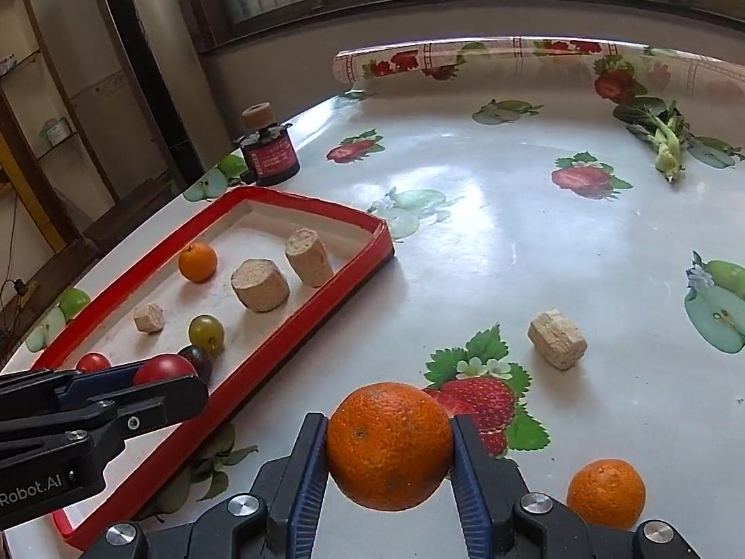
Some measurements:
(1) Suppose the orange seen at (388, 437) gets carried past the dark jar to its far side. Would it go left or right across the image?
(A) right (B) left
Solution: (B)
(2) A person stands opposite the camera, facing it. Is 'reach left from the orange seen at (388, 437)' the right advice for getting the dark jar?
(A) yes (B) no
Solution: (B)
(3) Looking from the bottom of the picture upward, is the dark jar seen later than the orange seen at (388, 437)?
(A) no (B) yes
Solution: (B)
